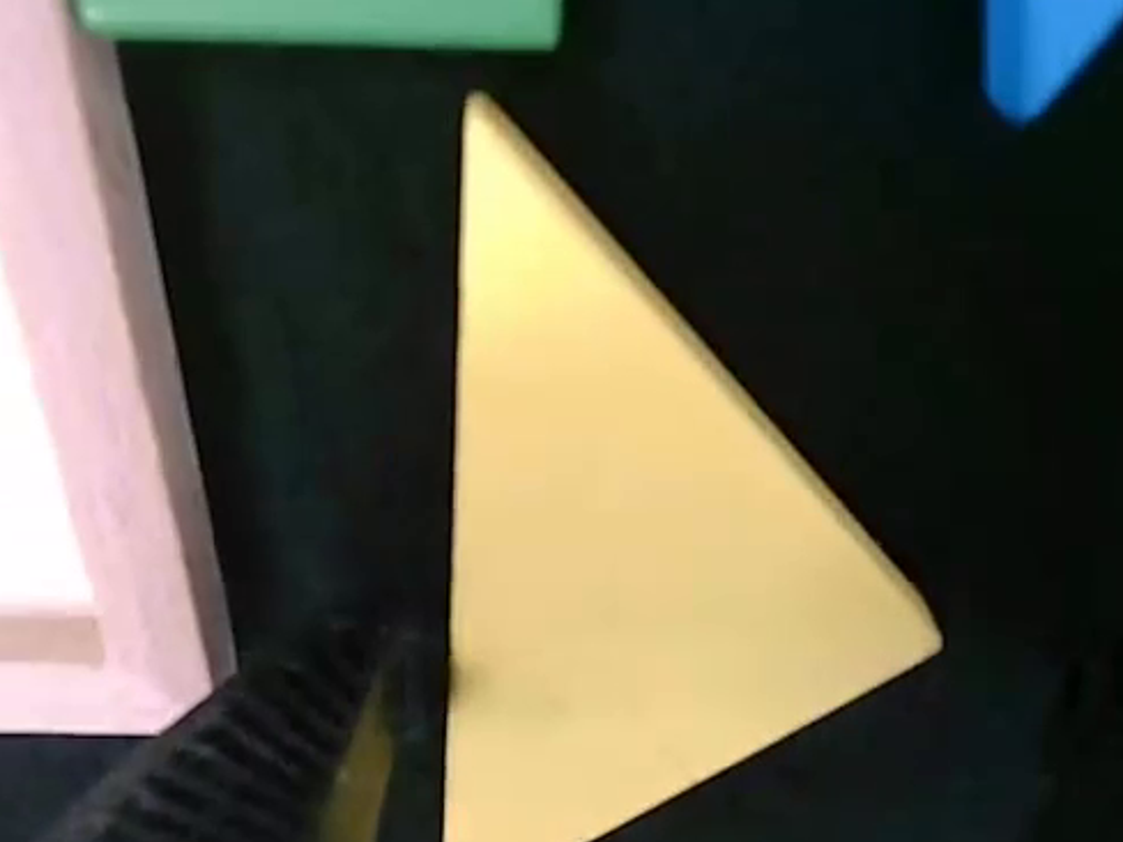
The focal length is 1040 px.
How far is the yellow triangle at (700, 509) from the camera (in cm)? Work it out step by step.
True size ≈ 4.0 cm
Edge pixels: (453, 503), (849, 514)
Size in pixels = √((849 - 453)² + (514 - 503)²) = 396 px
Distance = focal length · true size / size in pixels = 1040 · 4.0 / 396 = 10.5 cm
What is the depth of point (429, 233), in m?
0.091
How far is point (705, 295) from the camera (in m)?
0.094
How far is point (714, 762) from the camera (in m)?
0.124
